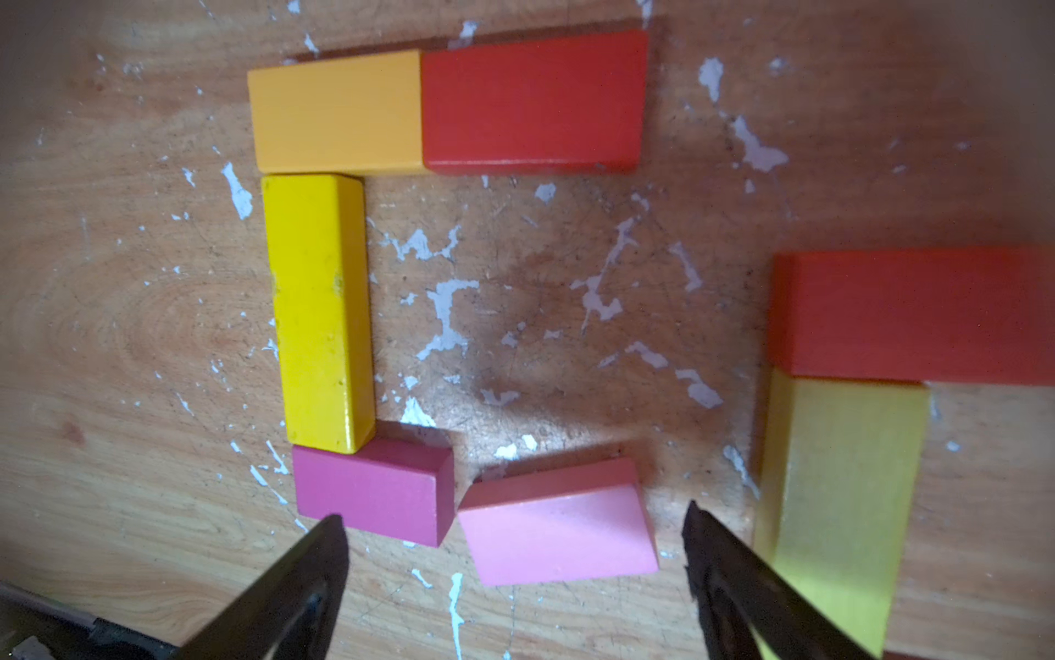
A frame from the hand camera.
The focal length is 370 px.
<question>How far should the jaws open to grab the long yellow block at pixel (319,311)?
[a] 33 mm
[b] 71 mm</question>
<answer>[a]</answer>
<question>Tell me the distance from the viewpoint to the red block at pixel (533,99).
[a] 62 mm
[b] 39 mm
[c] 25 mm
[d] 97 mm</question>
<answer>[d]</answer>
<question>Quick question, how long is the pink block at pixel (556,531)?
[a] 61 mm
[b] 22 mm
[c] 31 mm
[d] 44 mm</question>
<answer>[a]</answer>
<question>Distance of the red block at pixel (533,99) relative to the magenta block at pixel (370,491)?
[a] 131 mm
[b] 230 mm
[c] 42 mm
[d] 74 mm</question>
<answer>[a]</answer>
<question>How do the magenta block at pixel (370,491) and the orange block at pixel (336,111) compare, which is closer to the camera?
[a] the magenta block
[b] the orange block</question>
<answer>[b]</answer>
